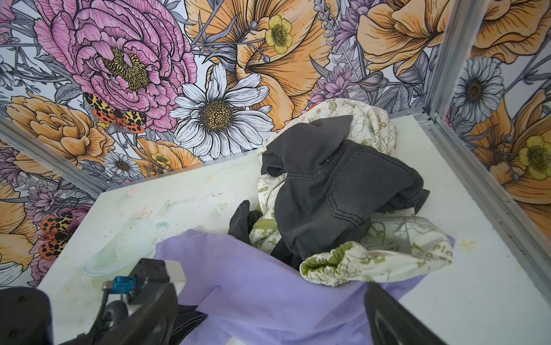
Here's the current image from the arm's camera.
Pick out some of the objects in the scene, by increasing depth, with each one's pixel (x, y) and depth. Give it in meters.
1. white green patterned cloth: [394, 249]; 0.270 m
2. purple cloth: [246, 294]; 0.282 m
3. black fabric: [329, 195]; 0.301 m
4. black fabric: [281, 251]; 0.326 m
5. black fabric: [241, 223]; 0.372 m
6. white green patterned cloth: [370, 125]; 0.407 m

